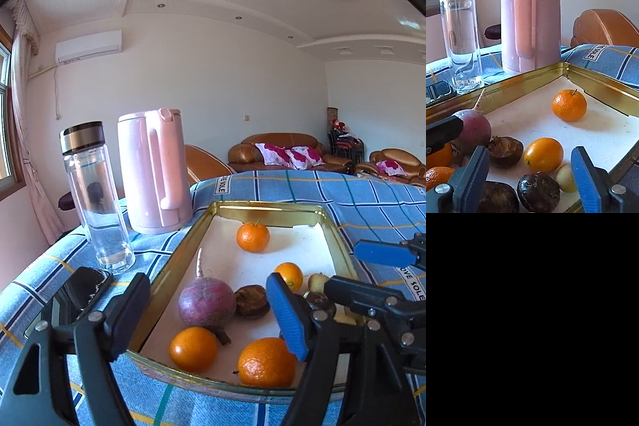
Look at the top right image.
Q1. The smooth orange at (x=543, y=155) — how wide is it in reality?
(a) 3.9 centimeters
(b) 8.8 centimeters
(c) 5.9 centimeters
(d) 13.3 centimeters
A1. (a)

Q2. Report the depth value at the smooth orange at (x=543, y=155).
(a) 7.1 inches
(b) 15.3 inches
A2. (a)

